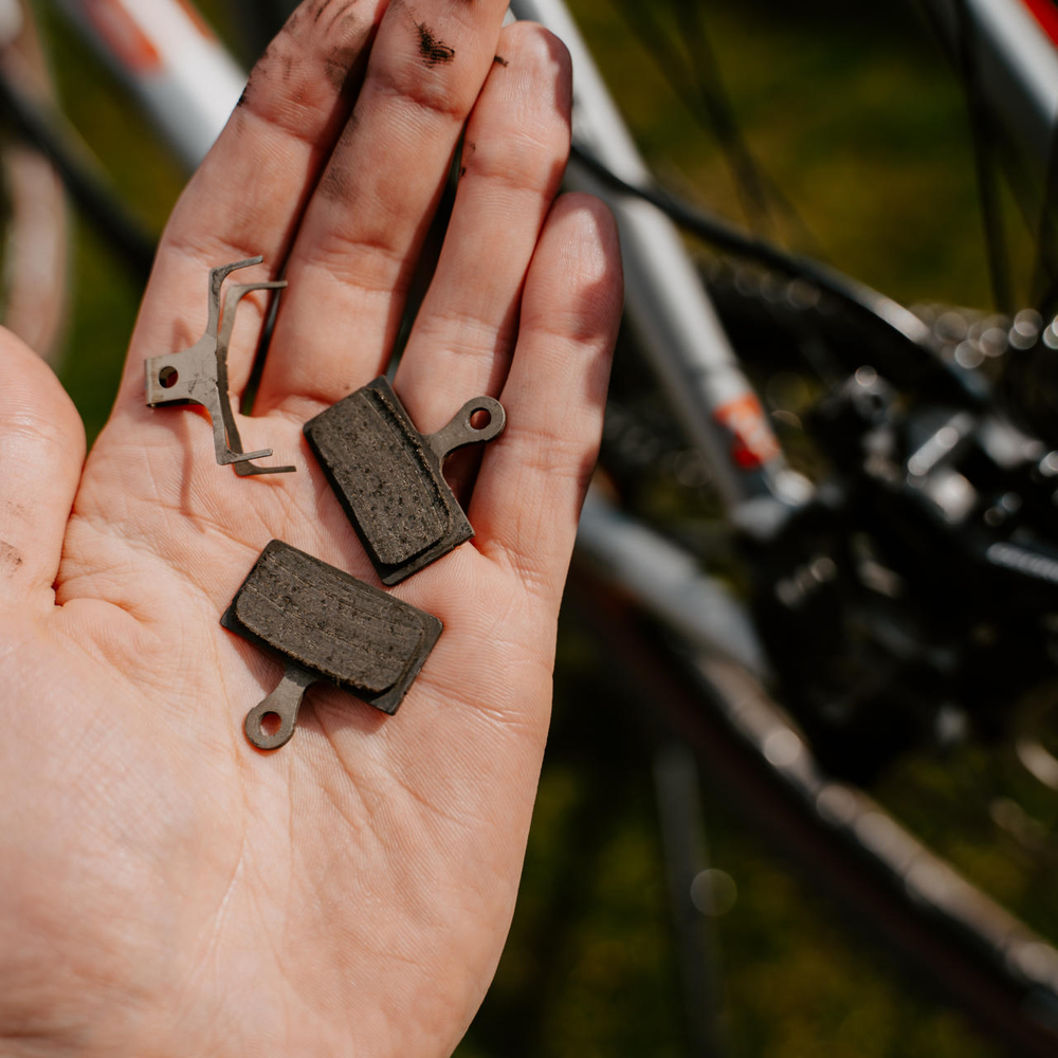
### the black bicycle component located at (x=398, y=475), width
Use a full sentence.
The black bicycle component located at (x=398, y=475) is approximately 2.7 cm in width.

### The metal brake pad spring clip, length end to end? Use a full sentence.
The span of the metal brake pad spring clip along its longest direction is 2.8 cm.

### Let's figure out how wide the brake pad metal backing plate located at (x=329, y=631) is. Use a full sentence.
From the image, the width of the brake pad metal backing plate located at (x=329, y=631) is estimated at 2.7 cm.

### Between the black bicycle component located at (x=398, y=475) and the metal brake pad spring clip located at (x=212, y=371), what's the distance? Use a full sentence.
Between the black bicycle component located at (x=398, y=475) and the metal brake pad spring clip located at (x=212, y=371), the distance is 3.0 cm.

